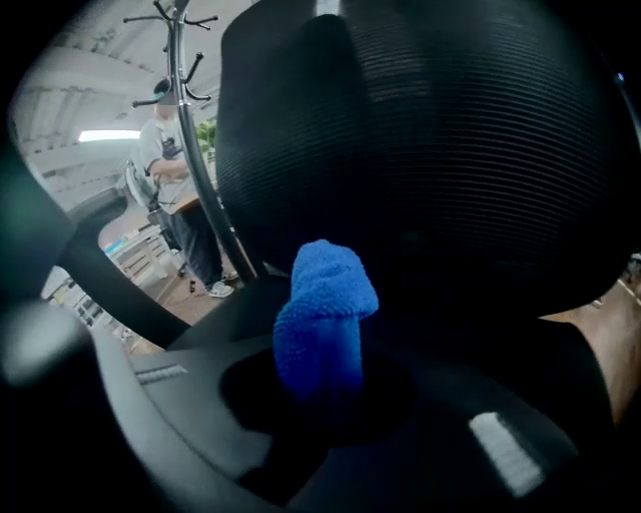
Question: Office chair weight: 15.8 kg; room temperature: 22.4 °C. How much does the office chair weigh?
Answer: 15.8 kg.

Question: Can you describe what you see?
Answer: A bunched-up blue cloth sits on a black office chair with a ribbed backrest, while a metal coat stand and a person standing in an office are visible behind it.

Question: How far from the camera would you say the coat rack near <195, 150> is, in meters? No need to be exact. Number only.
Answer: 0.28

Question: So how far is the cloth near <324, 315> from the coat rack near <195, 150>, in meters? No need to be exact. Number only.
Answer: 0.50

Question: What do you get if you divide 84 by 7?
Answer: Dividing 84 by 7 gives 12.

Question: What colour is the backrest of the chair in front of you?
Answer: Black.

